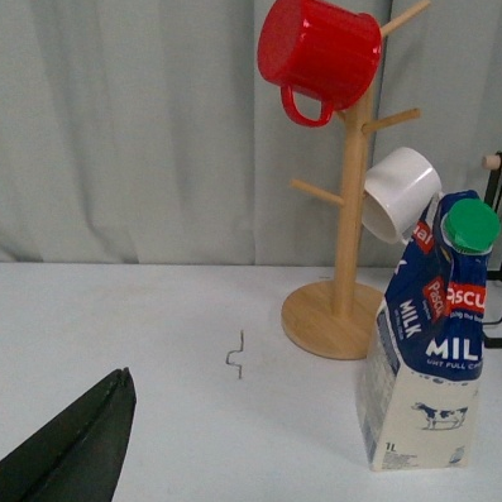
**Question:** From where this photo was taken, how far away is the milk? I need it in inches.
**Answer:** 12.1 in

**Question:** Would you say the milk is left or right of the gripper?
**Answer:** right

